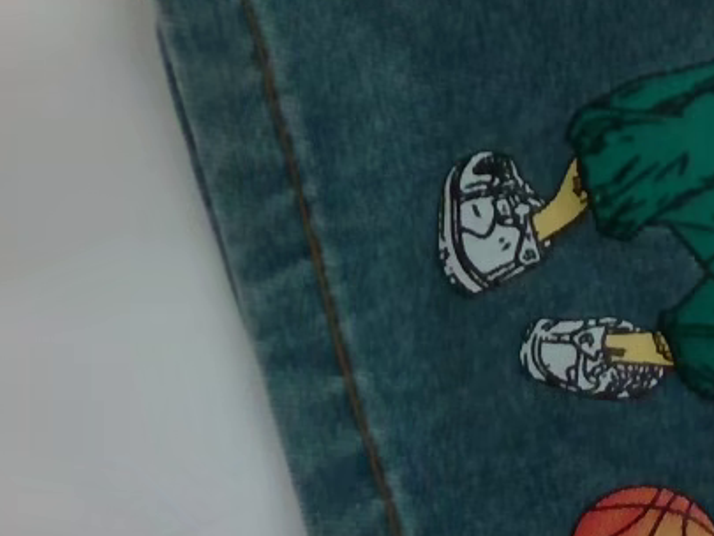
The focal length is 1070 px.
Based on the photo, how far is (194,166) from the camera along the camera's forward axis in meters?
0.20

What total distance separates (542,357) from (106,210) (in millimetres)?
85

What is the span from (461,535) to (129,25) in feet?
0.37

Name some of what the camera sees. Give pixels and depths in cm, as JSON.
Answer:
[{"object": "hem", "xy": [323, 335], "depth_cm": 19.5}]

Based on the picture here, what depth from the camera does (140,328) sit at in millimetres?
200

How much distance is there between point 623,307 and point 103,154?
0.10 meters

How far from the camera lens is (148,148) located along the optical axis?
202 mm

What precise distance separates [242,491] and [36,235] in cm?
6.2

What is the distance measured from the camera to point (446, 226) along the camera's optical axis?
0.640 ft

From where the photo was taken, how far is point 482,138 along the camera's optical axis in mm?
197

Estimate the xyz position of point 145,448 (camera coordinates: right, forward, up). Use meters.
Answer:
(-0.039, 0.197, -0.034)

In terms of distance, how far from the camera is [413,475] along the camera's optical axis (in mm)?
191

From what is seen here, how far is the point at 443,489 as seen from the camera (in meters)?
0.19

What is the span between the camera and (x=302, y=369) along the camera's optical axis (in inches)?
7.66

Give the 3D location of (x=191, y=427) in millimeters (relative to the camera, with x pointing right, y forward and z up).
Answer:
(-31, 197, -30)
